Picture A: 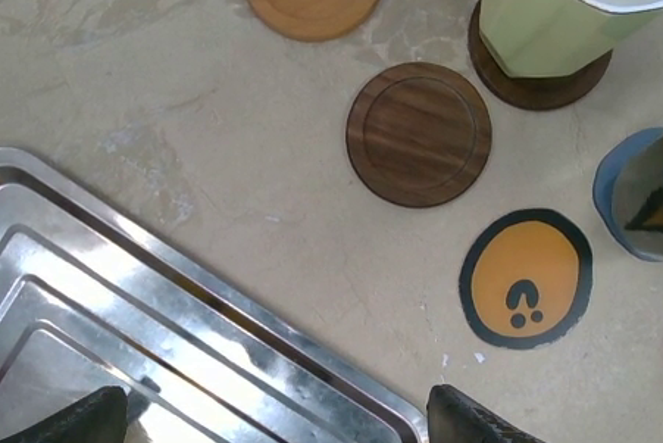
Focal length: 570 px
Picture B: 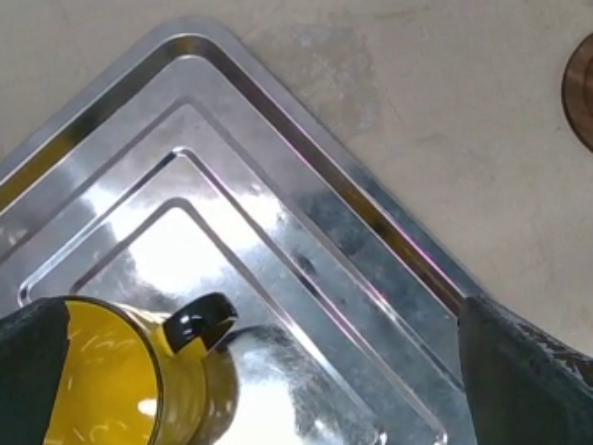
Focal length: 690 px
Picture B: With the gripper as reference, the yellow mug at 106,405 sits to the left.
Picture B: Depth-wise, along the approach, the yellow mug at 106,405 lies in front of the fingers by 84 mm.
